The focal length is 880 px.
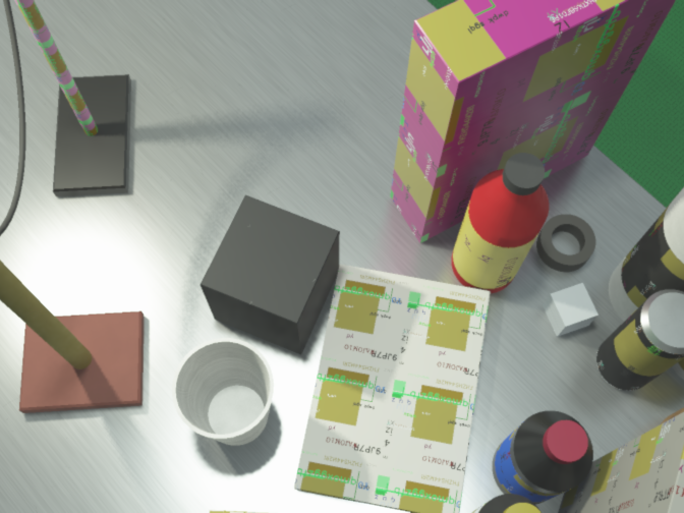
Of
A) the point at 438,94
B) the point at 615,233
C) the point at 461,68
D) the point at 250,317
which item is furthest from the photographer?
the point at 615,233

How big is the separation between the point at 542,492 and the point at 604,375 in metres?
0.16

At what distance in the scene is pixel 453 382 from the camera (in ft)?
2.57

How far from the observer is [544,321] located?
32.27 inches

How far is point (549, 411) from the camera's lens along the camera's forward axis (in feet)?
2.25

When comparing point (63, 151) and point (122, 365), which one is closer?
point (122, 365)

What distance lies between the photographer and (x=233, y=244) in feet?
2.43

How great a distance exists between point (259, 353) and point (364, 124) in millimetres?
303

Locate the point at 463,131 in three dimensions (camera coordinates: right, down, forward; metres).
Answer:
(0.092, -0.094, 0.662)

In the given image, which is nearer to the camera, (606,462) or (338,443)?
(606,462)

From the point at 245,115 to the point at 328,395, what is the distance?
0.31 meters

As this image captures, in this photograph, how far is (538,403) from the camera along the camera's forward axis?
79.1 cm

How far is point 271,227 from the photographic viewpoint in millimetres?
746

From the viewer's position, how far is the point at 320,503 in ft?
2.48

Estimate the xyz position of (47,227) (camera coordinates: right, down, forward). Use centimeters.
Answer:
(-28.5, -2.8, 85.0)

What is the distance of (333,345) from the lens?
2.604 ft

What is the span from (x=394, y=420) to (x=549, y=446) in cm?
17.0
